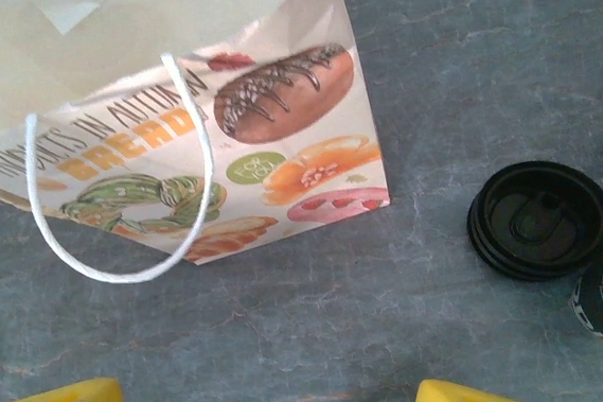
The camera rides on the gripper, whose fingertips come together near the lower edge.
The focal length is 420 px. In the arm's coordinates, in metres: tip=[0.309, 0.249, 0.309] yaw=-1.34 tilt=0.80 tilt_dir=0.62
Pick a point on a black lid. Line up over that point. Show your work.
Black lid: pixel (535, 215)
Going straight down, the gripper lands at: (395, 370)
Gap right in the image ≈ 0.118 m
Gap up in the image ≈ 0.115 m
Image right, in the arm's axes = (cos(yaw), sin(yaw)) = (cos(-1.34), sin(-1.34)) = (0.229, -0.973)
Image up, in the arm's axes = (-sin(yaw), cos(yaw)) = (0.973, 0.229)
Move = gap right × image right + gap up × image up = 0.118 × (0.229, -0.973) + 0.115 × (0.973, 0.229) = (0.139, -0.088) m
Goal = tip + move = (0.309, 0.249) + (0.139, -0.088) = (0.448, 0.161) m
Distance to move = √(0.139² + (-0.088)²) = 0.165 m
Lined up to begin with (within 0.02 m)? 0.165 ≥ 0.02, so no
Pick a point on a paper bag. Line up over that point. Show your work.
Paper bag: pixel (277, 83)
Going straight down, the gripper lands at: (395, 370)
Gap right in the image ≈ -0.021 m
Gap up in the image ≈ 0.137 m
Image right, in the arm's axes = (cos(yaw), sin(yaw)) = (cos(-1.34), sin(-1.34)) = (0.229, -0.973)
Image up, in the arm's axes = (-sin(yaw), cos(yaw)) = (0.973, 0.229)
Move = gap right × image right + gap up × image up = -0.021 × (0.229, -0.973) + 0.137 × (0.973, 0.229) = (0.128, 0.052) m
Goal = tip + move = (0.309, 0.249) + (0.128, 0.052) = (0.437, 0.301) m
Distance to move = √(0.128² + 0.052²) = 0.138 m
Lined up to begin with (within 0.02 m)? 0.138 ≥ 0.02, so no
